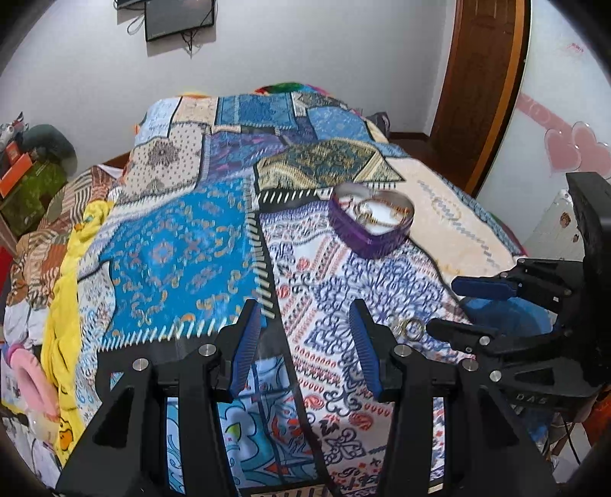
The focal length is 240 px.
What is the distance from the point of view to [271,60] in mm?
1106

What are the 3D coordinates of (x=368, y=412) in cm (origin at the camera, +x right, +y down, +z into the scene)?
(4.4, 11.6, 13.0)

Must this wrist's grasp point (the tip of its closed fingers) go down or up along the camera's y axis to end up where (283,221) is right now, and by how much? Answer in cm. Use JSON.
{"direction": "up", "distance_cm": 6.4}

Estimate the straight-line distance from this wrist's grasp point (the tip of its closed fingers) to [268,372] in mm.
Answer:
80

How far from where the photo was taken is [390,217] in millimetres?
254

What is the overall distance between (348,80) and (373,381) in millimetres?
1820

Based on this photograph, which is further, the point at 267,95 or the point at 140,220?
the point at 267,95

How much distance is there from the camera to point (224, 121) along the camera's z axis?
60.7 cm

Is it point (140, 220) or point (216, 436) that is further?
point (140, 220)

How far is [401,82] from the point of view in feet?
4.86

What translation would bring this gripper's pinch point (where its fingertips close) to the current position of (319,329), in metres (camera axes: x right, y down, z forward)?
(0.012, 0.038, 0.067)

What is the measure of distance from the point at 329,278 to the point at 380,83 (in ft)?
6.14

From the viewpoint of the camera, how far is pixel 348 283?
21.5cm

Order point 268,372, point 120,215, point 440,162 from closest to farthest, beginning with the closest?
point 268,372 → point 120,215 → point 440,162

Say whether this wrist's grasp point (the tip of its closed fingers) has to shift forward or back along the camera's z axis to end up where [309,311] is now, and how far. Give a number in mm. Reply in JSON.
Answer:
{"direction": "forward", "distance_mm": 79}

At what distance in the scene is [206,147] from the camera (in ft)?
1.74

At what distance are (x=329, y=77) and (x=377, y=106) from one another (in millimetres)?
526

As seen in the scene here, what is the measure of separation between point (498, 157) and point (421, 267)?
1.21 m

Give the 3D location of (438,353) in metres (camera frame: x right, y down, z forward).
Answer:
(0.111, 0.090, 0.160)

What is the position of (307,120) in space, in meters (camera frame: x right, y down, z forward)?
(0.004, -0.405, 0.682)

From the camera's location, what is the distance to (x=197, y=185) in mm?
423

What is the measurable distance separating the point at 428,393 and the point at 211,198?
33.9 centimetres

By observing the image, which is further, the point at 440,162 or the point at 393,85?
the point at 440,162

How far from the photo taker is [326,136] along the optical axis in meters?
0.64

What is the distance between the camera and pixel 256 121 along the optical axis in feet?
2.10

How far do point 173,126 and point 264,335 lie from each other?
619 mm

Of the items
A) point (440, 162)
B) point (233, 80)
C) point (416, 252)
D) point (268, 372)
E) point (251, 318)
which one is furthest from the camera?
point (440, 162)
